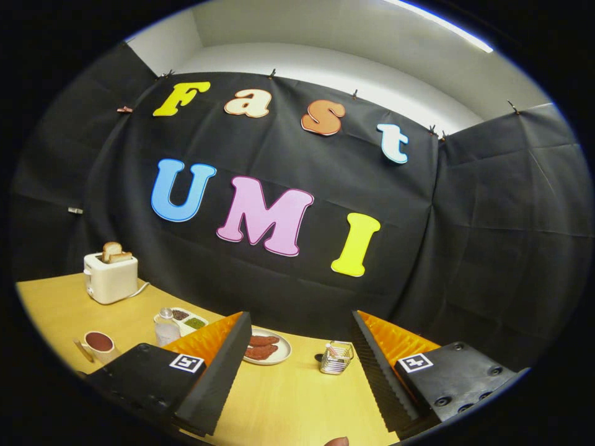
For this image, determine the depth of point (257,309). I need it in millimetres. Approximately 769 mm
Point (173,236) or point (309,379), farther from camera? Point (173,236)
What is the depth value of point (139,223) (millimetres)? Approximately 770 mm
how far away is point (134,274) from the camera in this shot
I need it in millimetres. Approximately 561 mm
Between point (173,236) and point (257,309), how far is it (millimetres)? Approximately 513 mm
